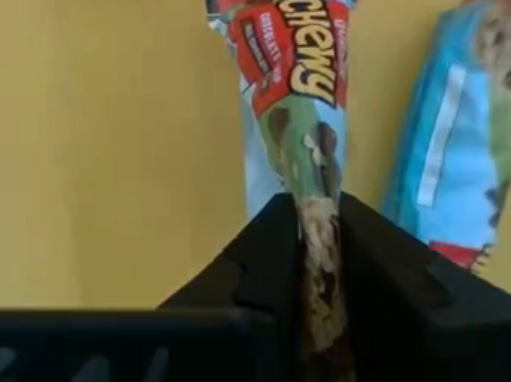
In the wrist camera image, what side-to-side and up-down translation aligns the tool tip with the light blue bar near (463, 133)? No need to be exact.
Right 2 inches, then up 0 inches
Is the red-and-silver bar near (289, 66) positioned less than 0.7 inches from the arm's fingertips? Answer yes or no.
No
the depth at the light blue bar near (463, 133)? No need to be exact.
6 inches
